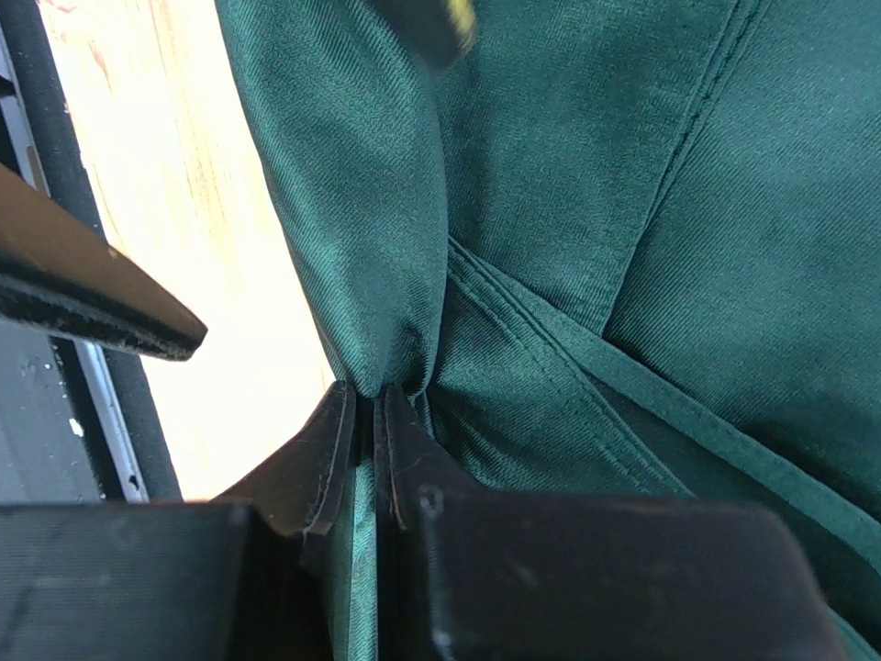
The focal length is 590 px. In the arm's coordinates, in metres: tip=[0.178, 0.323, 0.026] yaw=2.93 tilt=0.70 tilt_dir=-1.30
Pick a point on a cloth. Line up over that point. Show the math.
Cloth: pixel (621, 232)
Going straight down, the gripper lands at: (380, 378)
Error right in the picture ≈ 0.056 m
Error up in the picture ≈ 0.042 m
Picture right, in the arm's axes = (cos(yaw), sin(yaw)) = (cos(2.93), sin(2.93)) = (-0.978, 0.210)
Picture up, in the arm's axes = (-sin(yaw), cos(yaw)) = (-0.210, -0.978)
Move = error right · picture right + error up · picture up = 0.056 · (-0.978, 0.210) + 0.042 · (-0.210, -0.978) = (-0.064, -0.029) m
New position = tip + move = (0.178, 0.323) + (-0.064, -0.029) = (0.114, 0.294) m
Length of the move = √((-0.064)² + (-0.029)²) = 0.070 m
Lined up already (within 0.02 m)? 0.070 ≥ 0.02, so no
